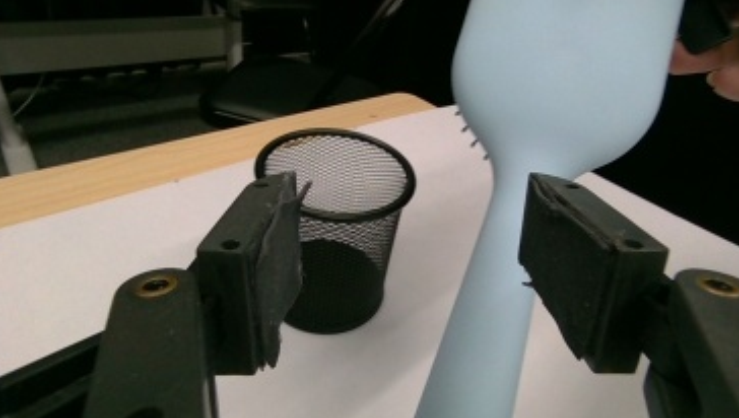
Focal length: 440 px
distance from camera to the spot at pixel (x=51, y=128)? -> 61 inches
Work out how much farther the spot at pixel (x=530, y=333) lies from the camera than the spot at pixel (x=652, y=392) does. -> 9 inches
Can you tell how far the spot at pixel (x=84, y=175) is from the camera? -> 16 inches
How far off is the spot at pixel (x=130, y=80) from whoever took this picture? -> 76 inches
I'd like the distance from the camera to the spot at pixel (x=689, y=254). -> 16 inches
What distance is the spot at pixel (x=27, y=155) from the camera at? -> 54 inches
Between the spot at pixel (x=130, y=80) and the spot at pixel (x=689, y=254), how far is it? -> 83 inches
